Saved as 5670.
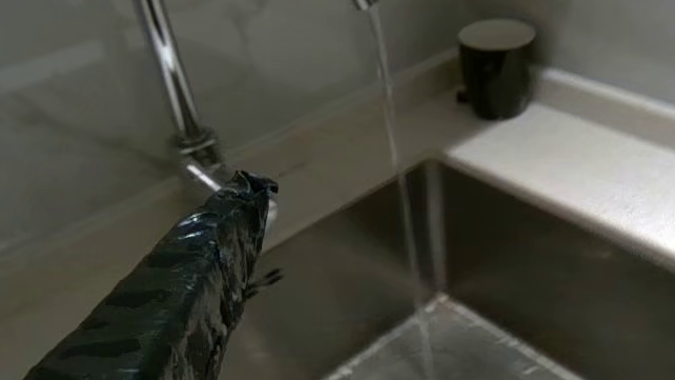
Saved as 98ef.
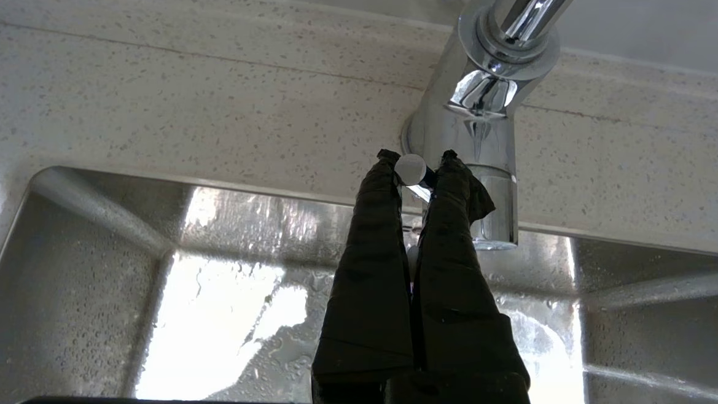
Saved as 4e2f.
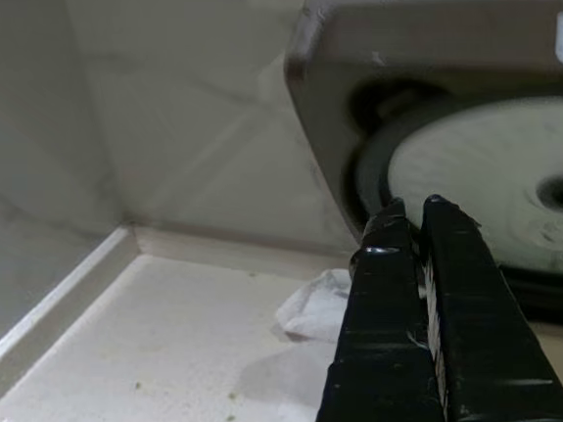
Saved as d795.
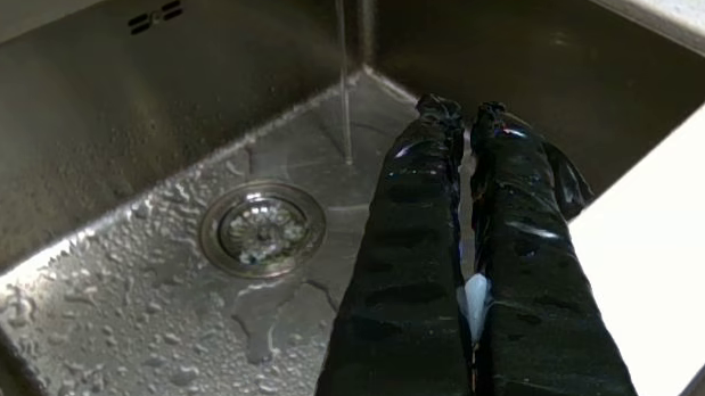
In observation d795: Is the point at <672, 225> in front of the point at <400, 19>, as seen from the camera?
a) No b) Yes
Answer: b
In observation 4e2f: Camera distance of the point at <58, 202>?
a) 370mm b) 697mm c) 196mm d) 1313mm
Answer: b
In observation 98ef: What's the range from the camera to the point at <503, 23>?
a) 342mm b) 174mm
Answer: b
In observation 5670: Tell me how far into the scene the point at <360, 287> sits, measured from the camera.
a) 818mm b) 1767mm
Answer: a
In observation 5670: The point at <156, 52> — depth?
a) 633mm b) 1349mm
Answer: a
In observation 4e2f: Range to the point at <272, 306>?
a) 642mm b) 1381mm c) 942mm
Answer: a
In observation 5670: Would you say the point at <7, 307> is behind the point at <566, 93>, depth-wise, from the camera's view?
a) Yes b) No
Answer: b
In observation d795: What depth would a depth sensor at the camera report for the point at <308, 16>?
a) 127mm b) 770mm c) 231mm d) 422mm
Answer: b
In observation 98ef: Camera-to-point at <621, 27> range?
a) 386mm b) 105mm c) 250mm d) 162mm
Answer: c
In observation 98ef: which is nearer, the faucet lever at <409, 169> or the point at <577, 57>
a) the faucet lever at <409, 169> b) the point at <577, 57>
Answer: a
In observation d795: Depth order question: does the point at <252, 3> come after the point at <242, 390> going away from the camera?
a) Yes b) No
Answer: a
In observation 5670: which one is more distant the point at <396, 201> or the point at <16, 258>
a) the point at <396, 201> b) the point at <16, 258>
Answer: a
